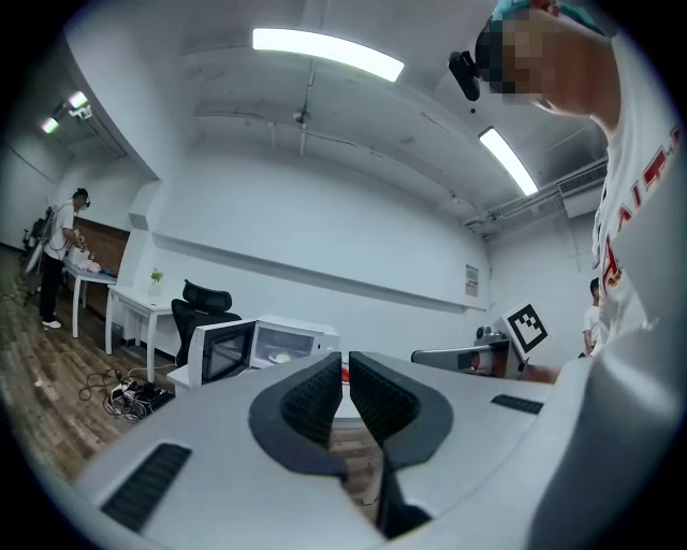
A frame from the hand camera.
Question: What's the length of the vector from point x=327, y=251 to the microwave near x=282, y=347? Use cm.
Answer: It comes to 129.0 cm.

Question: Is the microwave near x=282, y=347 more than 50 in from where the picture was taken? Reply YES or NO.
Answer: NO.

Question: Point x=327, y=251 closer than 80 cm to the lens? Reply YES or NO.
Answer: NO.

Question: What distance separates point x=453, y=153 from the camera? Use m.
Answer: Maybe 1.645 m.

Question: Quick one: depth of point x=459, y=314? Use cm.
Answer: Approximately 247.5 cm.

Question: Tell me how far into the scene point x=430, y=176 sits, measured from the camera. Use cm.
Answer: I'd say 199.0 cm.

